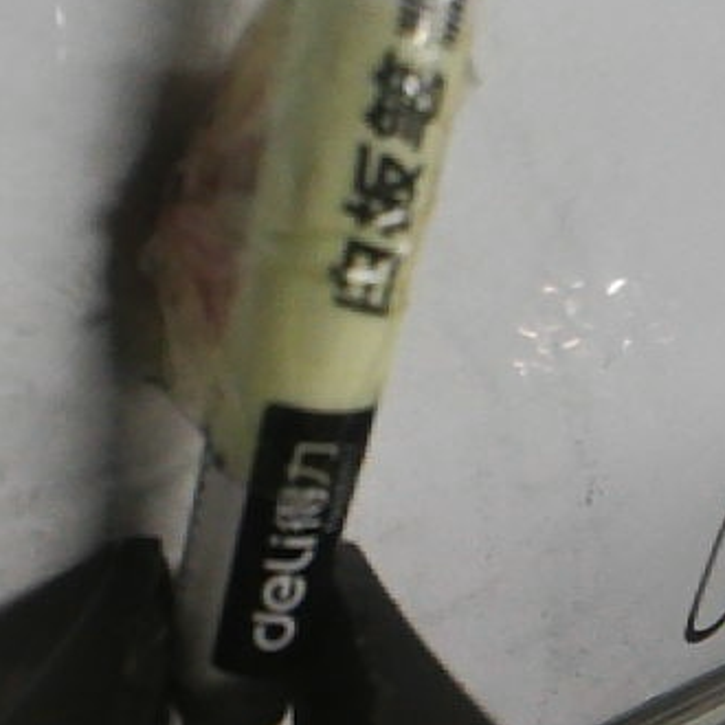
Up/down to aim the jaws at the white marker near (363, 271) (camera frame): Up
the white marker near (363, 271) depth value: 8.4 cm
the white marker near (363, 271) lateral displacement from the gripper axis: 1.0 cm right
